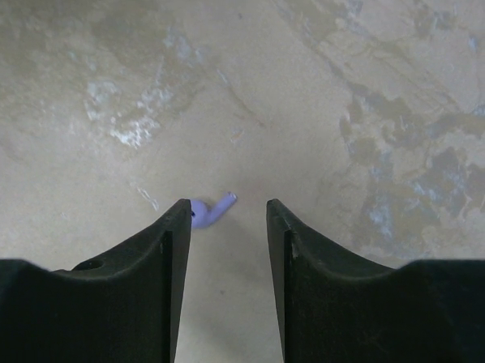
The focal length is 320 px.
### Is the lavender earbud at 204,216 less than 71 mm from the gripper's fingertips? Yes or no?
yes

